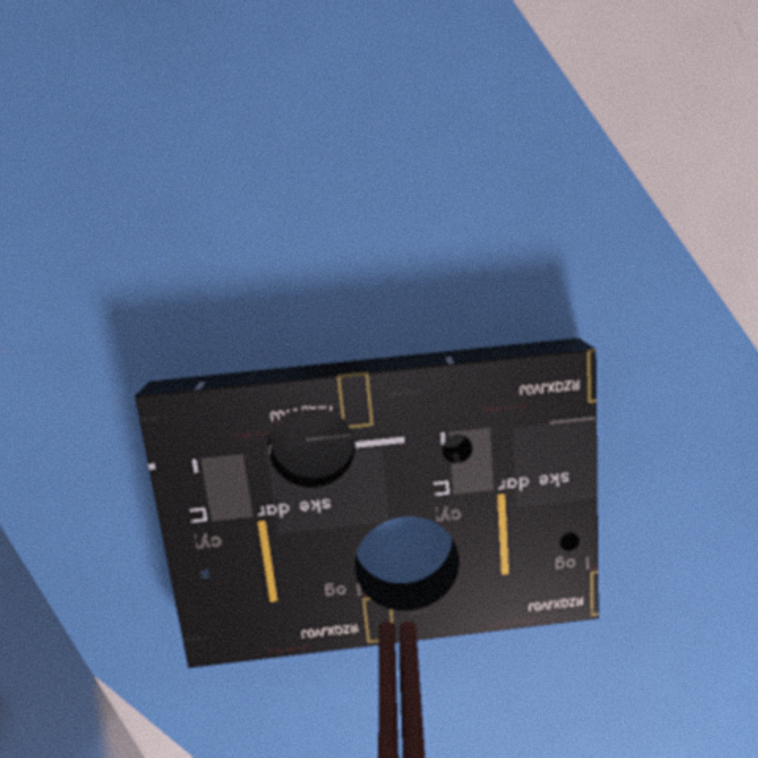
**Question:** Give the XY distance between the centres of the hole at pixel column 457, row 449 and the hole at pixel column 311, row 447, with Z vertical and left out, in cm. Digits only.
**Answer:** 4

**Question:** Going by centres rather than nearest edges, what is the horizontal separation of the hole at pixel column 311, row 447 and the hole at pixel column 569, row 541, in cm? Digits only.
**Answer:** 8

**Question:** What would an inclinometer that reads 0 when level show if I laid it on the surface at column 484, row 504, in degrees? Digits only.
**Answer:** 0

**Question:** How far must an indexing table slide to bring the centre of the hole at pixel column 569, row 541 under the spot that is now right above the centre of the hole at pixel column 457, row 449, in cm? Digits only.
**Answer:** 5

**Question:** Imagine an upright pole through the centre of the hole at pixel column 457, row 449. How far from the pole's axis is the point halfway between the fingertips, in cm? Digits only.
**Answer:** 3

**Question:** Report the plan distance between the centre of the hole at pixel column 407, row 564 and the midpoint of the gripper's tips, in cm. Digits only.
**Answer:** 2

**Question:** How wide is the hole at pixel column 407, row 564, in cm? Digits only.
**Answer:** 3

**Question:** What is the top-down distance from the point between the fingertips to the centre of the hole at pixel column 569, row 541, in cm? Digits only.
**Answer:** 6

